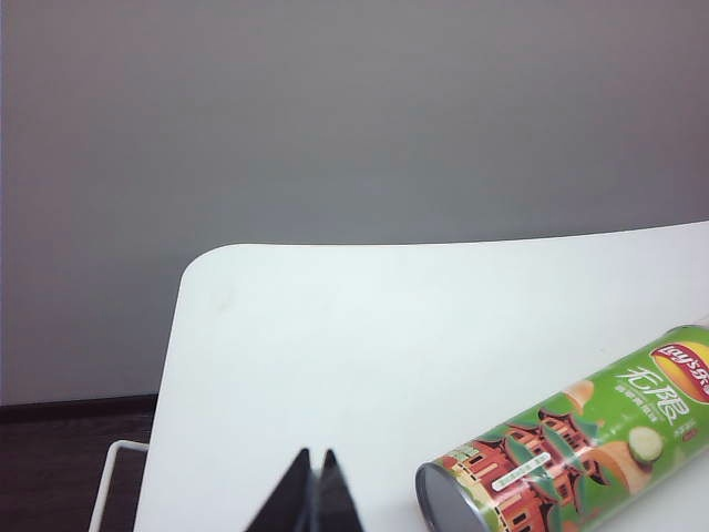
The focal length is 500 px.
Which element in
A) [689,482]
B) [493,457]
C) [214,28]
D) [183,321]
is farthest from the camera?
[214,28]

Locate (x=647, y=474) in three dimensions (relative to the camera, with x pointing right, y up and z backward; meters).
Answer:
(0.145, -0.106, -0.257)

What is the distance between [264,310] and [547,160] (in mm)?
635

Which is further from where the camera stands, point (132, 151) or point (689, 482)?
point (132, 151)

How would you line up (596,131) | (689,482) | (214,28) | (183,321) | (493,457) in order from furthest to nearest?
(596,131) > (214,28) > (183,321) > (689,482) > (493,457)

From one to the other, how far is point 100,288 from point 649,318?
2.805 ft

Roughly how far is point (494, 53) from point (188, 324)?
588 millimetres

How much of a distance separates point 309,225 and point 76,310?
18.03 inches

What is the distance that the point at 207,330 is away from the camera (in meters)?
0.399

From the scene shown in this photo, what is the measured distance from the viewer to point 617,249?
49.4cm

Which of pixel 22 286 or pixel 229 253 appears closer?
pixel 229 253

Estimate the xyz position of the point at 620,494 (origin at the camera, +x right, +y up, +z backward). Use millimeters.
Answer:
(127, -113, -250)

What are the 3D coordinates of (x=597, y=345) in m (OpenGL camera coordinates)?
(0.182, -0.061, -0.394)

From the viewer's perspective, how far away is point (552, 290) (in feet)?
1.455

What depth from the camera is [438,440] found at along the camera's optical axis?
1.066 ft

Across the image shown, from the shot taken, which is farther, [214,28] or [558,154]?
[558,154]

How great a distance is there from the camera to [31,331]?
0.942 m

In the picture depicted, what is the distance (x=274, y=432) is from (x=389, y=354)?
10.3cm

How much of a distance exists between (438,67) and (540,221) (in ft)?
1.205

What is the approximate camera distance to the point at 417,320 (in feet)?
1.350

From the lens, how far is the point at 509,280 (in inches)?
17.87

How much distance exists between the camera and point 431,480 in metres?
0.257

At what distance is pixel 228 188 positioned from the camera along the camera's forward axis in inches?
32.04
